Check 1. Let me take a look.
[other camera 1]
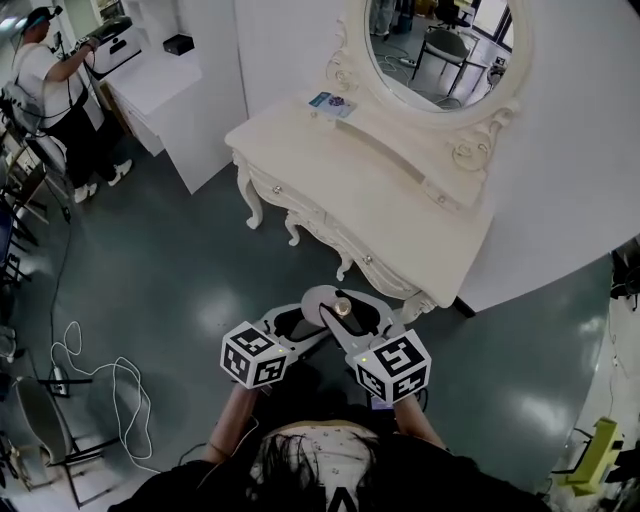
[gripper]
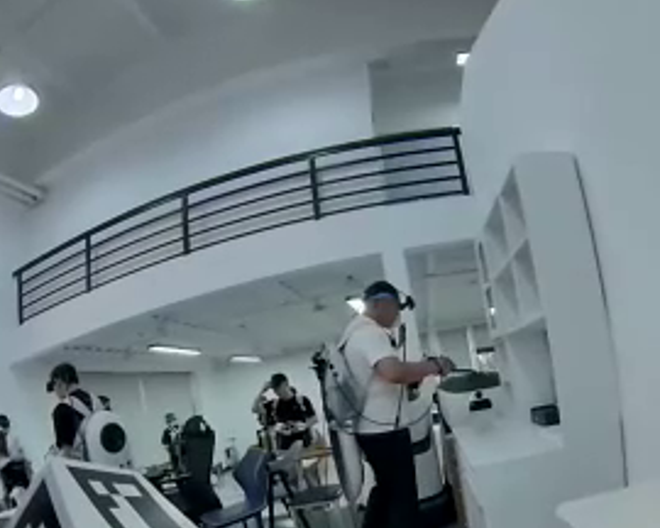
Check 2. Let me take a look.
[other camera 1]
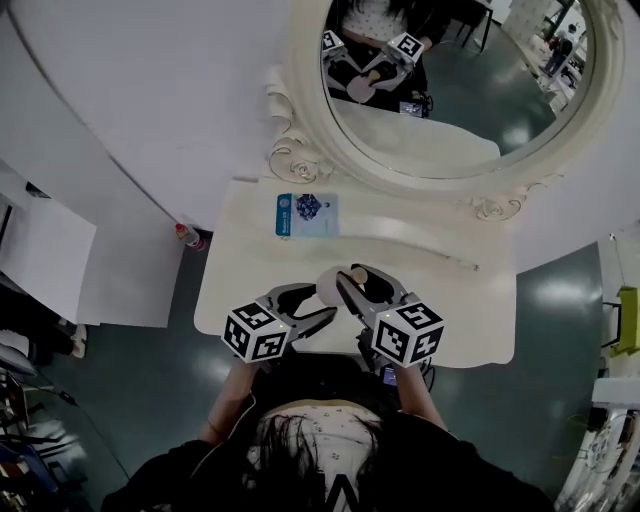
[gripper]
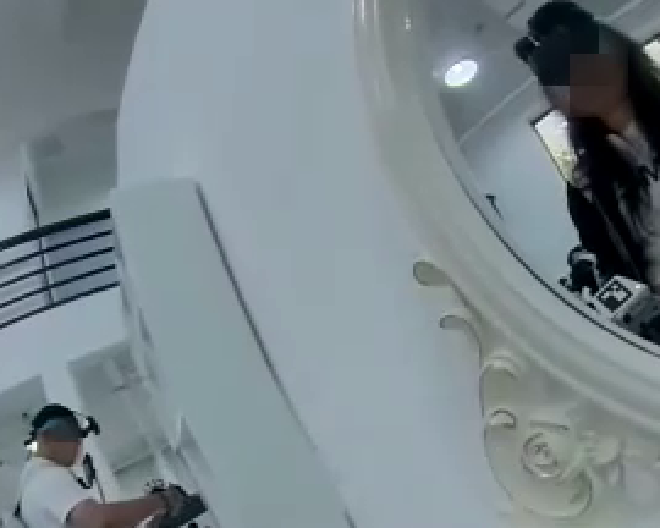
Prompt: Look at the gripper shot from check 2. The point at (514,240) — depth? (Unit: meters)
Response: Close to 0.3m.

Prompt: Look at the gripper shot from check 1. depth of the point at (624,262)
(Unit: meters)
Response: 1.0m.

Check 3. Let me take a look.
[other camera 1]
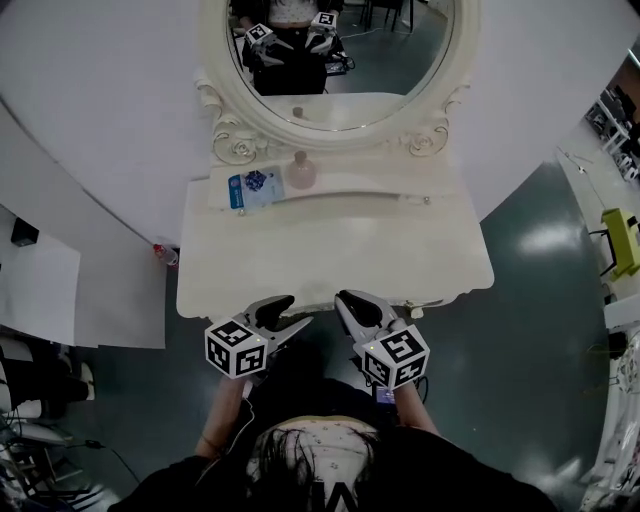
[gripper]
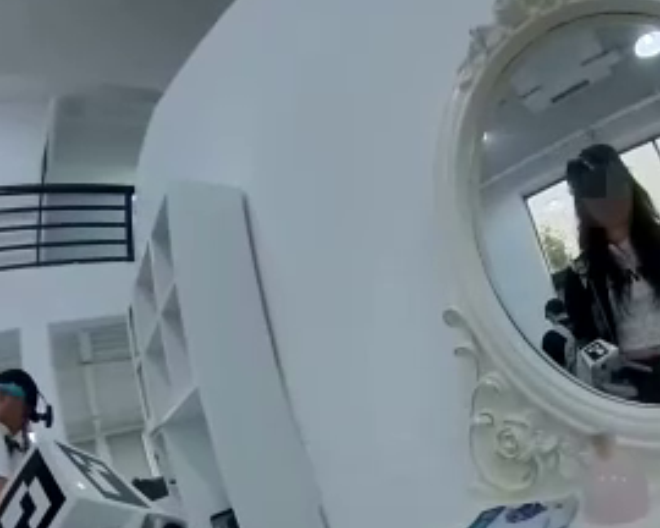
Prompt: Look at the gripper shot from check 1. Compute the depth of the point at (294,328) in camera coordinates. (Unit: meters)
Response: Roughly 5.3m.

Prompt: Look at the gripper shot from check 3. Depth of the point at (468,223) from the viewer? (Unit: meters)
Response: The camera is 0.6m from the point at (468,223).

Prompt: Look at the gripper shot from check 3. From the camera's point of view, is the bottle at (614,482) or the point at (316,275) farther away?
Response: The point at (316,275) is further.

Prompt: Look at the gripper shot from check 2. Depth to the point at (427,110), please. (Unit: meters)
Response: Looks like 0.4m.

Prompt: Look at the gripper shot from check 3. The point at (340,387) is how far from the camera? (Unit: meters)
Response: That's 0.9m.

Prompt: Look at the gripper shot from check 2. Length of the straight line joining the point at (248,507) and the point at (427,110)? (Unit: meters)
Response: Roughly 0.9m.

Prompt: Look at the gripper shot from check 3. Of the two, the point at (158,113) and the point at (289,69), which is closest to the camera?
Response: The point at (289,69) is the nearer one.

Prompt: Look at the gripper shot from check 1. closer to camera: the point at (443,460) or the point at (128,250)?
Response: The point at (443,460) is closer to the camera.

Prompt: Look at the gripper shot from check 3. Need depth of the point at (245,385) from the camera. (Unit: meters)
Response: Approximately 1.0m.

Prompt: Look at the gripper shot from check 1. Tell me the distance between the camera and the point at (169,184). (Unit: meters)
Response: 4.9m or so.

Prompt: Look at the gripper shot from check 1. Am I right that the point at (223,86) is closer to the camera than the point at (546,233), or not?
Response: no

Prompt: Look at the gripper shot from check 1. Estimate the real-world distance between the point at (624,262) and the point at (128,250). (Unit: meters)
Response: I'd say 5.2m.

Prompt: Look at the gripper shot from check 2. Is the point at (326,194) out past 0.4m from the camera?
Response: yes

